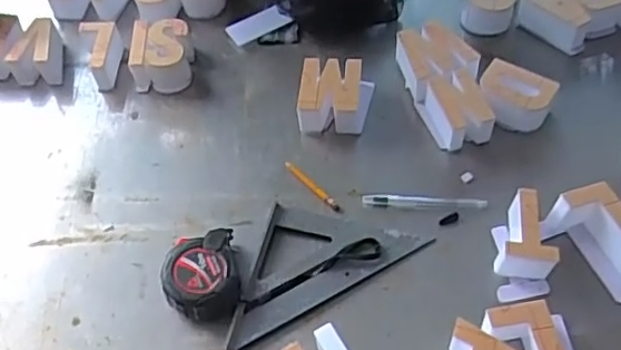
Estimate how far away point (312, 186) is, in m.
0.76
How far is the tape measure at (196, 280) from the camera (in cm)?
69.0
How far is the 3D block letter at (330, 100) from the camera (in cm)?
81.9
